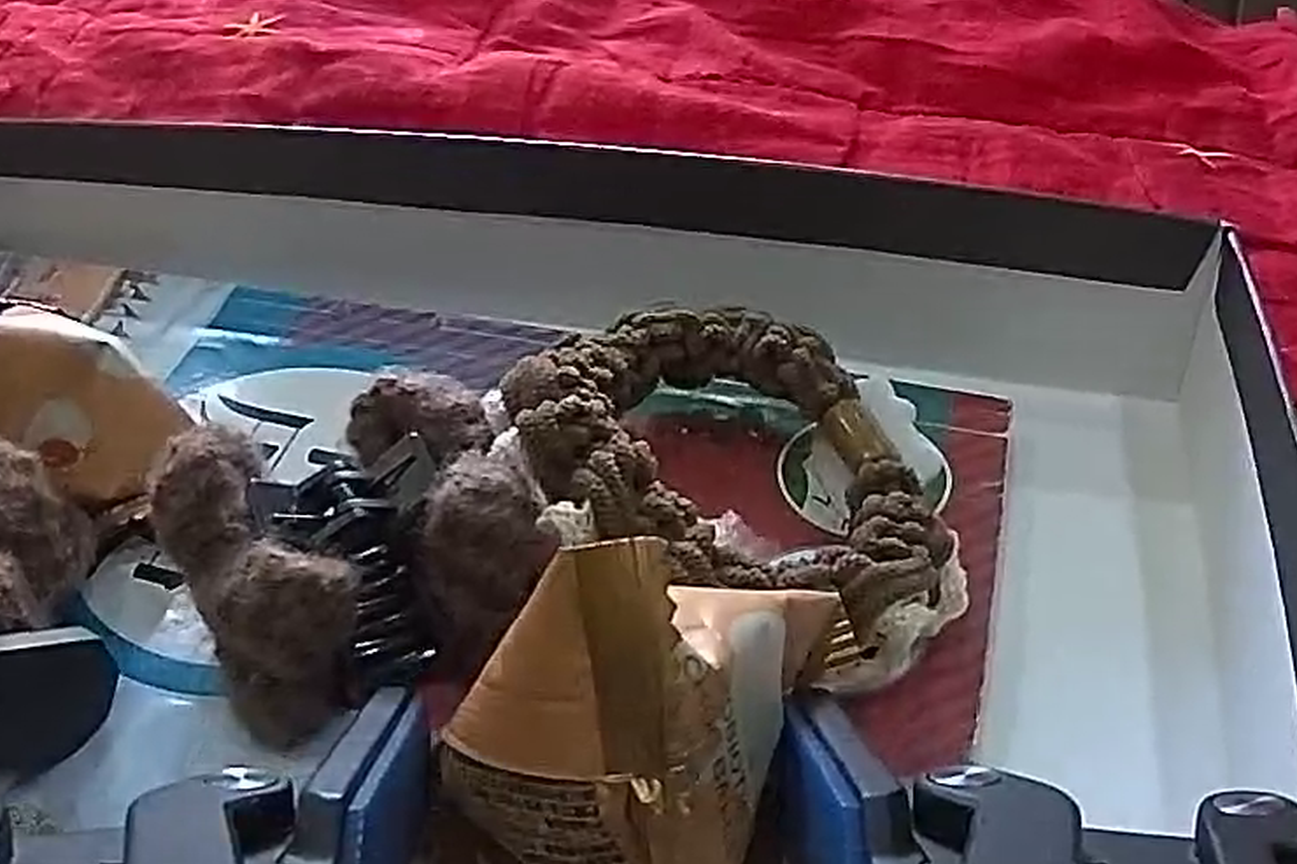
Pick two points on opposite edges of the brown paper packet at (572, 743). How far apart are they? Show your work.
Real size ~ 3.1 cm
Opposite edges: (462, 705), (758, 808)
Size in the image = sqrt((758 - 462)**2 + (808 - 705)**2) = 313 px
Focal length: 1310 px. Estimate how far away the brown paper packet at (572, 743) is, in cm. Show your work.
Depth = focal length * real size / size in the image = 1310 * 3.1 / 313 = 13.0 cm
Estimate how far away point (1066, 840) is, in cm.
8.4
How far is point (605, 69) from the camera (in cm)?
34.4
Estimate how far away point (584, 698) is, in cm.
12.5
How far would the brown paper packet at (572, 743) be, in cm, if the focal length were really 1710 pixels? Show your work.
Depth = focal length * real size / size in the image = 1710 * 3.1 / 313 = 16.9 cm
